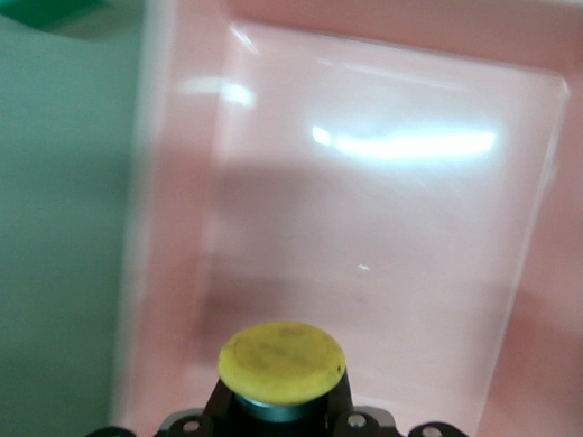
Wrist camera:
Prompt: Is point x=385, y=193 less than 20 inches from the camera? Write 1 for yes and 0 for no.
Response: 1

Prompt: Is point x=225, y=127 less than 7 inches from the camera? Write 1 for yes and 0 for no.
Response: 0

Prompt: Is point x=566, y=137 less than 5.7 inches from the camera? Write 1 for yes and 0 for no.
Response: 0

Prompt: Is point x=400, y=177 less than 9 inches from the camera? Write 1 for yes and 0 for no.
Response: 0

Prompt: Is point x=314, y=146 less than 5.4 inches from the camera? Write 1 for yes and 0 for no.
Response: 0

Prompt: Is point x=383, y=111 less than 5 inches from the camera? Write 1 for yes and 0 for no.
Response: 0

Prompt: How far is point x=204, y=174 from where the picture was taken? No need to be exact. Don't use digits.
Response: Eleven inches

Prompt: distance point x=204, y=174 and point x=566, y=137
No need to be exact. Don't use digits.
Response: Nine inches

